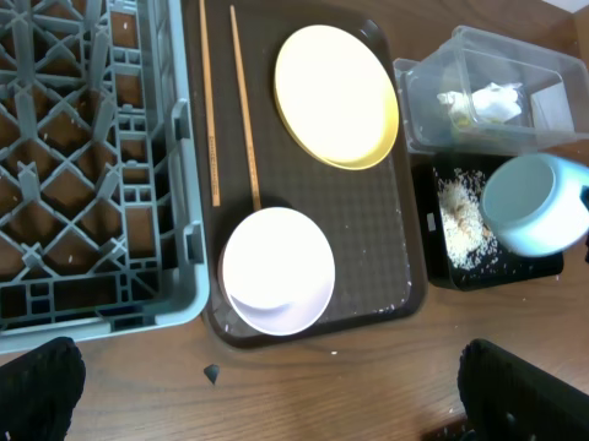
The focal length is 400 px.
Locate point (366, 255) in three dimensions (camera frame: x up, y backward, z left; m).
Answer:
(-0.043, -0.495, -0.087)

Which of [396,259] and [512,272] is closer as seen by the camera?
[396,259]

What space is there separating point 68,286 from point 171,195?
0.112 metres

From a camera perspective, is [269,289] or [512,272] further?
[512,272]

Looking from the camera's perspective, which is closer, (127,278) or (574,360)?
(127,278)

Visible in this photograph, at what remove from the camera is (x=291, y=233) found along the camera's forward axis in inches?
16.05

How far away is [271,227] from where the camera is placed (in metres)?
0.400

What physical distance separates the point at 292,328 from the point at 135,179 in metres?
0.203

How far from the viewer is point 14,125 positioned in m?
0.313

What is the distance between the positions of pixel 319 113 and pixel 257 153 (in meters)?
0.107

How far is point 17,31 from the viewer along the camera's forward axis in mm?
315

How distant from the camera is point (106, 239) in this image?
0.335 metres

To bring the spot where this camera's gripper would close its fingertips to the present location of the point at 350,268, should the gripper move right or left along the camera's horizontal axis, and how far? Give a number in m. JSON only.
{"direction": "right", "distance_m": 0.073}

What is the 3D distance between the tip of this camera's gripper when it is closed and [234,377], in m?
0.320

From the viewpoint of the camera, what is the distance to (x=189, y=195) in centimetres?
28.9

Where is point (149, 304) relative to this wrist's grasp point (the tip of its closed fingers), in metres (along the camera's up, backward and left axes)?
(-0.038, -0.235, 0.116)

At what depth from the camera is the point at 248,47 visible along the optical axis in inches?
17.84

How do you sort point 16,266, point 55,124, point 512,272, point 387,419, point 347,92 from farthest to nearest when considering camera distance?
point 512,272, point 347,92, point 387,419, point 55,124, point 16,266

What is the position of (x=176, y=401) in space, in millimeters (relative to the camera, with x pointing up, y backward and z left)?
(-165, -354, 108)

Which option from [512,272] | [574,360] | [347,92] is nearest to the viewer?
[347,92]

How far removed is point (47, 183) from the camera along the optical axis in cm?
31.3

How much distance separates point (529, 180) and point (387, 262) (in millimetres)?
179

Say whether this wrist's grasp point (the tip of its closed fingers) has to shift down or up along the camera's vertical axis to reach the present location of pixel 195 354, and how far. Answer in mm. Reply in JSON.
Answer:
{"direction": "down", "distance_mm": 93}

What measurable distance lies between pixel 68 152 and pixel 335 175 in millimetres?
293

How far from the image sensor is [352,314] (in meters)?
0.470

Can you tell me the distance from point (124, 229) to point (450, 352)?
1.470 ft

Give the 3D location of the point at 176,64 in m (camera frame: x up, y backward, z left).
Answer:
(0.121, -0.300, 0.091)
